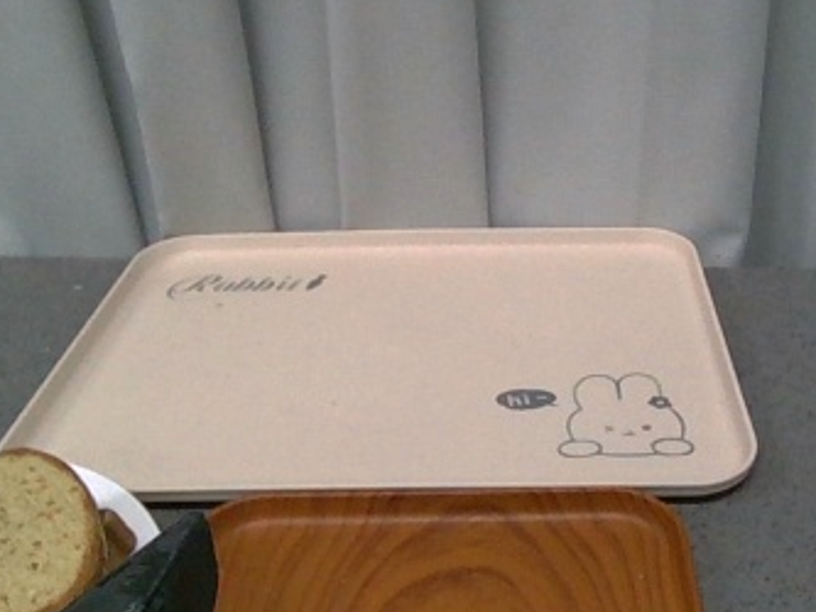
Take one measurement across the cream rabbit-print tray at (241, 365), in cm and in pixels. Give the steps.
Actual size ≈ 37.6 cm
Edges: (54, 368), (728, 361)
Size in pixels = sqrt((728 - 54)^2 + (368 - 361)^2) = 674 px
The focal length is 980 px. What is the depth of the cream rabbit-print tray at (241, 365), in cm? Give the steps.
Depth = focal length * actual size / size in pixels = 980 * 37.6 / 674 = 54.7 cm
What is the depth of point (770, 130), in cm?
63.1
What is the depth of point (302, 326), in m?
0.591
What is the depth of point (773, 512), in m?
0.451
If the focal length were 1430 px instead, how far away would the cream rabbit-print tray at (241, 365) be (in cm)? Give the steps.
Depth = focal length * actual size / size in pixels = 1430 * 37.6 / 674 = 79.8 cm
